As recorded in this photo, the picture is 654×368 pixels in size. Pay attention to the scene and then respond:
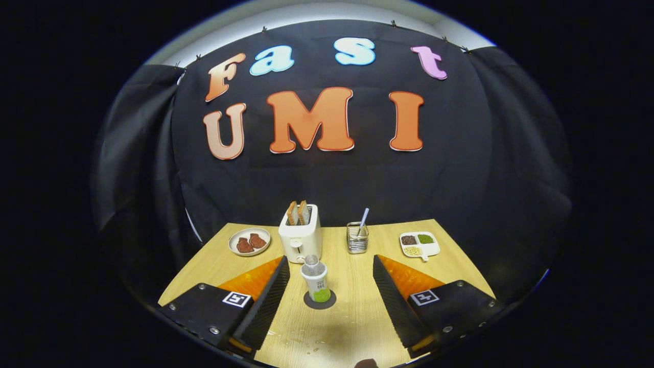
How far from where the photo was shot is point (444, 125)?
0.549 m

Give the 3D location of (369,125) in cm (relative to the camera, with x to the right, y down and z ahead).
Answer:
(14.0, -27.9, 57.9)

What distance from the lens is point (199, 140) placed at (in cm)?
65.8

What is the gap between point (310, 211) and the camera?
593 mm

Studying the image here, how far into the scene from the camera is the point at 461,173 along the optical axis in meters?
0.617

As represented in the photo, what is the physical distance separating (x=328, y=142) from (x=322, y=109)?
0.494ft

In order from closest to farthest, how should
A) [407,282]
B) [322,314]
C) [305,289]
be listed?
[407,282], [322,314], [305,289]

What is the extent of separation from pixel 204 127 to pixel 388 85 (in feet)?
2.980

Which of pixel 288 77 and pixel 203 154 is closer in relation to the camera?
pixel 288 77

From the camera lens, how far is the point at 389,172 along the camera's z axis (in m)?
0.650

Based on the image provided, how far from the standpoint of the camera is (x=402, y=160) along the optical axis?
0.625m

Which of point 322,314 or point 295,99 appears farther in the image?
point 295,99

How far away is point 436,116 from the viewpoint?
539 mm

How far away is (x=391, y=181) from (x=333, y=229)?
35.6 centimetres

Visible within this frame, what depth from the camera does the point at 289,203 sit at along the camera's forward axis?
2.432 ft

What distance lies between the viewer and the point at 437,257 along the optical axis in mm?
467

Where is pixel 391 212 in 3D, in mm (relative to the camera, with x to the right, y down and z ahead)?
(271, 116, 723)

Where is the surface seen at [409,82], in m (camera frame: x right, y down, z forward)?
(0.319, -0.510, 0.494)

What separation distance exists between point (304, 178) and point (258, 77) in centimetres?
58.5

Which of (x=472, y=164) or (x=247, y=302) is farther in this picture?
(x=472, y=164)

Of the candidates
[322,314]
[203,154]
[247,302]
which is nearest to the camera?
[247,302]

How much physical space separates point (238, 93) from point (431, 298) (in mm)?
906

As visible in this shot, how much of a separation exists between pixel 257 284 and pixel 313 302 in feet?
1.267
